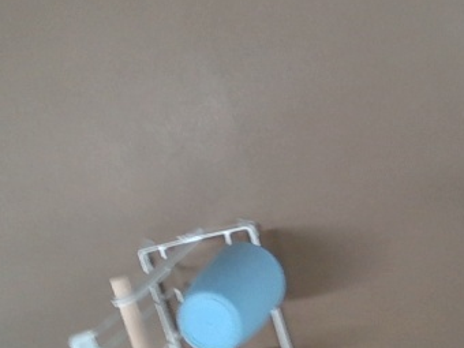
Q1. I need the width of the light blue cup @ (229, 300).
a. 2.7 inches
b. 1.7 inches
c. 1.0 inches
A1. a

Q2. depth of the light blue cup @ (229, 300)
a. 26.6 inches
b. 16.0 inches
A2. b

